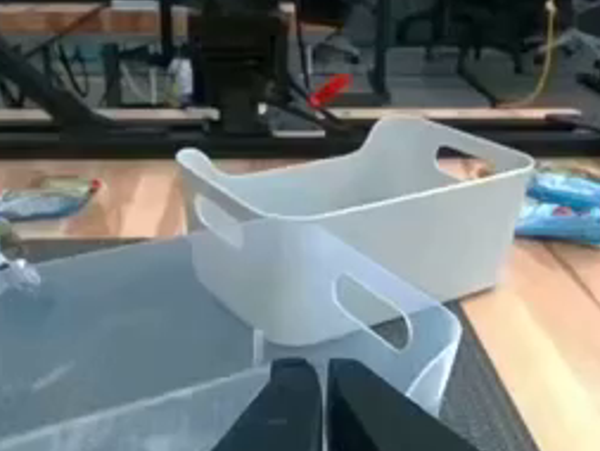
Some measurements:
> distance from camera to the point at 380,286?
0.333 m
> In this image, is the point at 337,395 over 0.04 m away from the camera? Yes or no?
Yes
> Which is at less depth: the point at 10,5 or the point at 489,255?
The point at 489,255
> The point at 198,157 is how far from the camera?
0.490 m
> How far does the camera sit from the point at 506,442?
0.358 m
